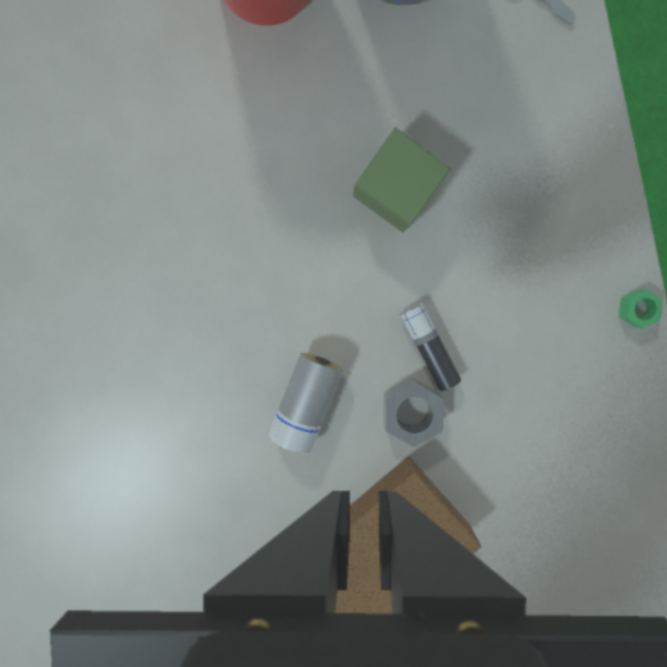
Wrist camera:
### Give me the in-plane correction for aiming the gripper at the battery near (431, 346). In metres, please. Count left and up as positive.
[-0.037, +0.032]

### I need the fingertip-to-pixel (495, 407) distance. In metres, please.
0.176

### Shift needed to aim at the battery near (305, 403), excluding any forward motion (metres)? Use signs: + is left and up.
[+0.032, +0.003]

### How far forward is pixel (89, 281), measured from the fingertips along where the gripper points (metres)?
0.146

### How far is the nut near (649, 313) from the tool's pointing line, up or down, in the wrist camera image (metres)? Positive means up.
+0.049

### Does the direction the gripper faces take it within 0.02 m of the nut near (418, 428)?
No

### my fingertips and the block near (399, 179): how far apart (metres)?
0.168

